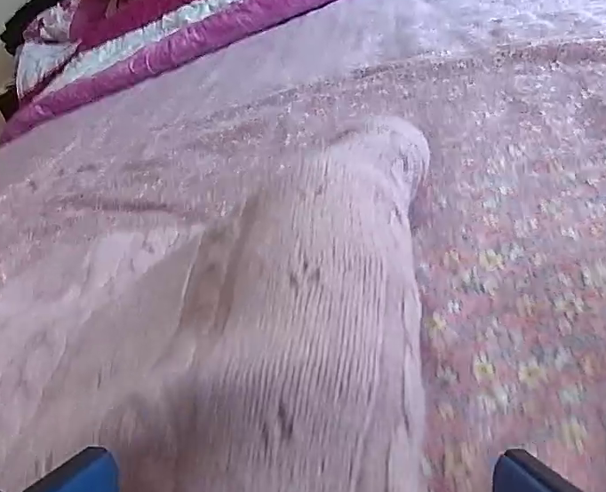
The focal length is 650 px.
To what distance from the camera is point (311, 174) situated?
0.26 m

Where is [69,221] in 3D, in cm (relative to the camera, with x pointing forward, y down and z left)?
(57.9, -2.5, 21.1)

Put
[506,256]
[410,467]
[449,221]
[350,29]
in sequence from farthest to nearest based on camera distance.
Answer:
[350,29] → [449,221] → [506,256] → [410,467]

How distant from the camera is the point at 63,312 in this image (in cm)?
28.5

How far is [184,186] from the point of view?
0.52 m

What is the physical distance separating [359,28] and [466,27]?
0.24 meters

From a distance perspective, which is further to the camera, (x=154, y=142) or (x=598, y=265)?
(x=154, y=142)

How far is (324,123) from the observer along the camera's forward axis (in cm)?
52.4

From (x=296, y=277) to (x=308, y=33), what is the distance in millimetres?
894

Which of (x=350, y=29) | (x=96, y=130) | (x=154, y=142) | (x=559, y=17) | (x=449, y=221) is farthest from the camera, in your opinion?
(x=96, y=130)

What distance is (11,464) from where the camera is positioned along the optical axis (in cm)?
19.8

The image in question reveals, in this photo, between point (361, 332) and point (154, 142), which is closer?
point (361, 332)

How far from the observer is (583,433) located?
18.7cm

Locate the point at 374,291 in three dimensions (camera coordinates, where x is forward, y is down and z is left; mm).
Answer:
(202, 14, -22)

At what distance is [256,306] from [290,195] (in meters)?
0.06

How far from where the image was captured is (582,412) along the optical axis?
0.635 ft

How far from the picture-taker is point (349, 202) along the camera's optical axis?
23.8 centimetres

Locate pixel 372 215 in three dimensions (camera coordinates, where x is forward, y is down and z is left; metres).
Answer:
(0.235, -0.011, -0.025)

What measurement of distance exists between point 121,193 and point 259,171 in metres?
0.17

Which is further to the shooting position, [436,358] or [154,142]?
[154,142]

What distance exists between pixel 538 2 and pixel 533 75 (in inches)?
12.73

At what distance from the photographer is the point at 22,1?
7.632 feet

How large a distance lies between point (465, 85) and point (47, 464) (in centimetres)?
40.9
